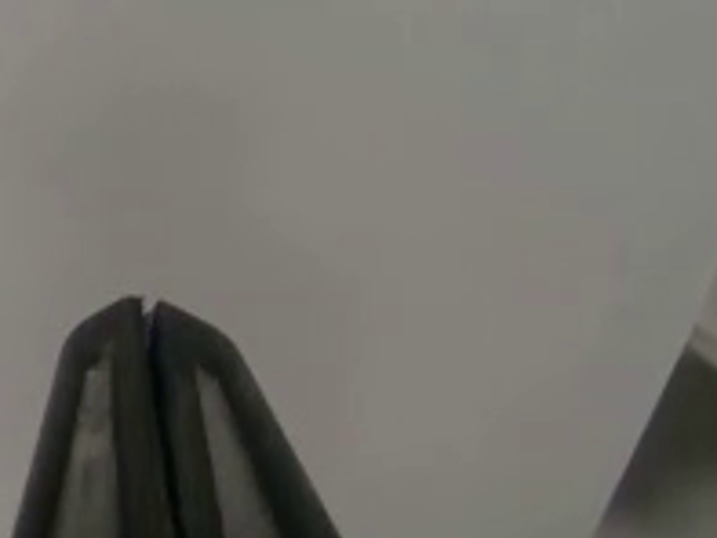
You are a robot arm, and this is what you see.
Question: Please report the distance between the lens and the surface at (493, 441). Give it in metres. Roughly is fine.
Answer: 0.34 m.

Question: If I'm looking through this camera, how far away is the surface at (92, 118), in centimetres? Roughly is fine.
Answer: Somewhere near 23 cm.

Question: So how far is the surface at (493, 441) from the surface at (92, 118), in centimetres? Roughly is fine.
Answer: About 16 cm apart.

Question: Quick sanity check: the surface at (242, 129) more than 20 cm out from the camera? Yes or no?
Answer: yes

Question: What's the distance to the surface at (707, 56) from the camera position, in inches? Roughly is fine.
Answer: Somewhere near 11 in.

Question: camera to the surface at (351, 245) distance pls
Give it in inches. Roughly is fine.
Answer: It's 11 in away.

